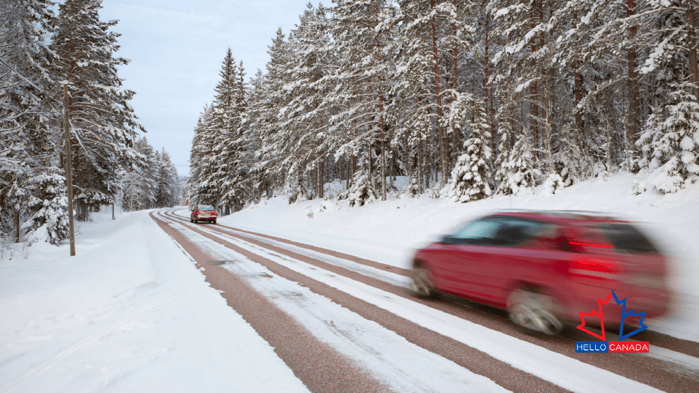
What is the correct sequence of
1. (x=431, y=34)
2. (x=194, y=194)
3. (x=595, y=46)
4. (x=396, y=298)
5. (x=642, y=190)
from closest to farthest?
(x=396, y=298)
(x=642, y=190)
(x=595, y=46)
(x=431, y=34)
(x=194, y=194)

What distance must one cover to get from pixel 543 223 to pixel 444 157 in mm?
13746

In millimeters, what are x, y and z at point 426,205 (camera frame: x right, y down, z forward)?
(4021, 443, 17828)

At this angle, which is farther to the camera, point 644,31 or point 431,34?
point 431,34

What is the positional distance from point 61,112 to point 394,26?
16.6 metres

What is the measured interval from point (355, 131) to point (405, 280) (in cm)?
1614

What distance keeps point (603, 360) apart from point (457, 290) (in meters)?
2.15

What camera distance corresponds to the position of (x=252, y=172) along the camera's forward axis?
41812mm

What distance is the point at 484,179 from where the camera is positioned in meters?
16.5

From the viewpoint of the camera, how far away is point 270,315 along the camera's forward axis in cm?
533

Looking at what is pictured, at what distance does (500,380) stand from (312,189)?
102 ft

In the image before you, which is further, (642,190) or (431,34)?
(431,34)

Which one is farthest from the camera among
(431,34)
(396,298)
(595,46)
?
(431,34)

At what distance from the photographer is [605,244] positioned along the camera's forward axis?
12.9ft

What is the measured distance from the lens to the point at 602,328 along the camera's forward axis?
399cm

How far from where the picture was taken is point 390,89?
76.4 ft

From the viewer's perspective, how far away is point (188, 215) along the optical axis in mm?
52312

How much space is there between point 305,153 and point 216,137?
2469cm

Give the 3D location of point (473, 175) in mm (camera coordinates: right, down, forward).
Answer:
(5917, -994, 16406)

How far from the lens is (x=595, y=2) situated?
1218 centimetres

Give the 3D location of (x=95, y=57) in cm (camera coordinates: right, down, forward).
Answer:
(-1572, -861, 2130)

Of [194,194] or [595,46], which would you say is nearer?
[595,46]

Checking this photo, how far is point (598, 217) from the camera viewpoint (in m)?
4.38
